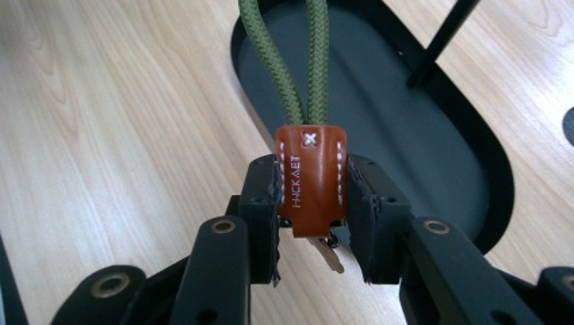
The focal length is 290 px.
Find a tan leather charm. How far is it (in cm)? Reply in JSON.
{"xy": [309, 145], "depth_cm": 8.3}
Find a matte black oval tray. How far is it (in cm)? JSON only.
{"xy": [414, 127], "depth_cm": 26.9}
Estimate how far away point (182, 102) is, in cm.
29.2
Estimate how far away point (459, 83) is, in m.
0.278
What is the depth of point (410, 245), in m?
0.068
